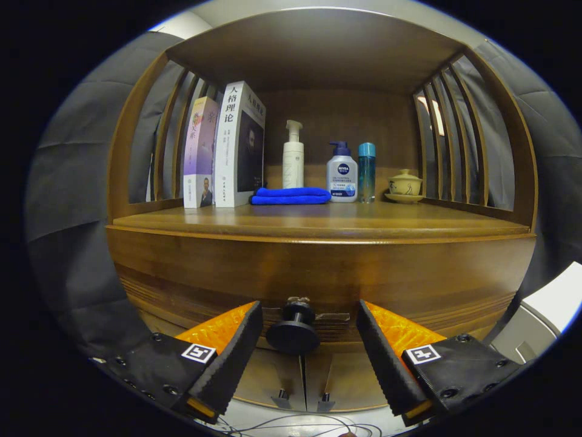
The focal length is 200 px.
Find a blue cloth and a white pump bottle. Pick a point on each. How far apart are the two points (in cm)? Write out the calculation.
Blue cloth: at (290, 196), depth ≈ 34.1 cm
White pump bottle: at (293, 146), depth ≈ 37.8 cm
Gap in the image plane ≈ 12.8 cm
Depth gap = 37.8 - 34.1 = 3.7 cm
Straight-line distance = √(gap in the image plane² + depth gap²) = √(12.8² + 3.7²) = 13.3 cm
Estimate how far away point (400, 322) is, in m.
0.102
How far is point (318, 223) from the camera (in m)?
0.164
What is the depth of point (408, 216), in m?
0.199
